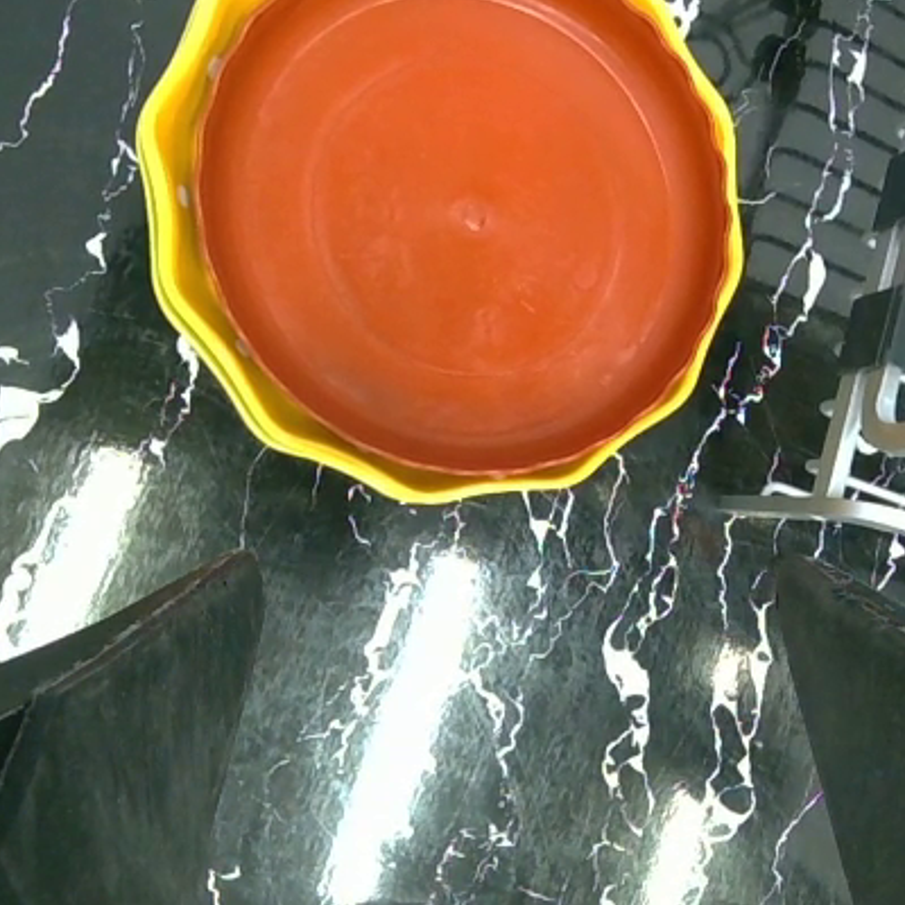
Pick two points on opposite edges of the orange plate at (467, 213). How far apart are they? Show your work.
Physical span ≈ 17.3 cm
Opposite edges: (231, 317), (691, 88)
Apparent span = sqrt((691 - 231)^2 + (317 - 88)^2) = 514 px
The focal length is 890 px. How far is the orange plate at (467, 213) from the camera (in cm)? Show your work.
Depth = focal length * physical span / apparent span = 890 * 17.3 / 514 = 30.0 cm
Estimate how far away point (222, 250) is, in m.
0.26
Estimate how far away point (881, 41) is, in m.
0.40
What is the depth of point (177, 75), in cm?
25.6
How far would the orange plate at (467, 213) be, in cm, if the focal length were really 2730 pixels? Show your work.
Depth = focal length * physical span / apparent span = 2730 * 17.3 / 514 = 91.9 cm
